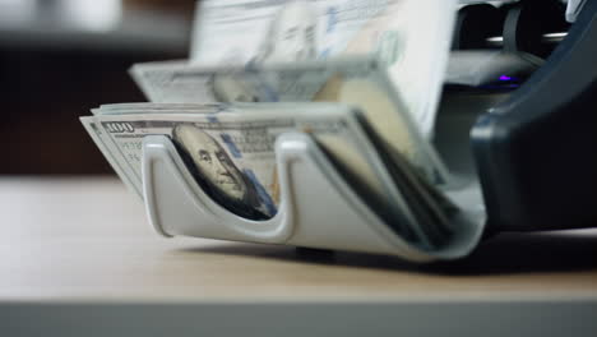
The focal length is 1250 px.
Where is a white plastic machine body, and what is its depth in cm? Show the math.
Location: (299, 207)
Endpoints: (143, 184), (480, 235)
Span in pixels = √((480 − 143)² + (235 − 184)²) = 341 px
Physical span ≈ 14.9 cm
Distance = focal length × physical span / span in pixels = 1250 × 14.9 / 341 = 54.6 cm
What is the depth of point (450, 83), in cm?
58.9
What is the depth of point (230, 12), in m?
0.680
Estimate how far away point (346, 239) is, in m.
0.546
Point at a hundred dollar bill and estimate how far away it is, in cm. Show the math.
Location: (253, 155)
Endpoints: (82, 121), (390, 178)
Span in pixels = √((390 − 82)² + (178 − 121)²) = 313 px
Physical span ≈ 14.1 cm
Distance = focal length × physical span / span in pixels = 1250 × 14.1 / 313 = 56.3 cm
